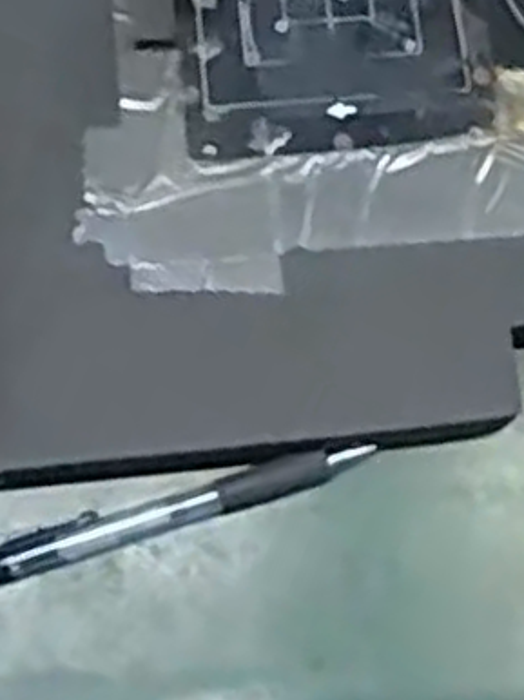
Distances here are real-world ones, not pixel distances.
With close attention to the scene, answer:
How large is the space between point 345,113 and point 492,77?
5.2 cm

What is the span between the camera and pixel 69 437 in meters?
0.408

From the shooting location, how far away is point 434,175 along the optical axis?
42.7 centimetres

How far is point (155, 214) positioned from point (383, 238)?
2.95 inches

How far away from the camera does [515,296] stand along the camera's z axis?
1.377ft

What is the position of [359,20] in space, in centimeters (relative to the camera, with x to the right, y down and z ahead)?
(3.4, -11.4, 44.2)

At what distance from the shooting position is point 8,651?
40.7 centimetres

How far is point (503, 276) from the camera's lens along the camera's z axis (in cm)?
42.0

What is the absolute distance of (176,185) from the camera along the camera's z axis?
42.4cm

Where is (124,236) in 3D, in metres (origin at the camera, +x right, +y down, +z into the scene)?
(-0.045, -0.037, 0.419)

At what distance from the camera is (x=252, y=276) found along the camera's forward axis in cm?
41.8

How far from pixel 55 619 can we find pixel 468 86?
0.220 metres

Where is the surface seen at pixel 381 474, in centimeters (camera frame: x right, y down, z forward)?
(3.9, 4.1, 42.9)

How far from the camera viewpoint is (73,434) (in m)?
0.408

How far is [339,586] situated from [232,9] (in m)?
0.197

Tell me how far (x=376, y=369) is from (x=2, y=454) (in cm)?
12.0

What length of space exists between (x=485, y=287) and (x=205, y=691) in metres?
0.155

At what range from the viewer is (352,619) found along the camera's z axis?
0.422 meters
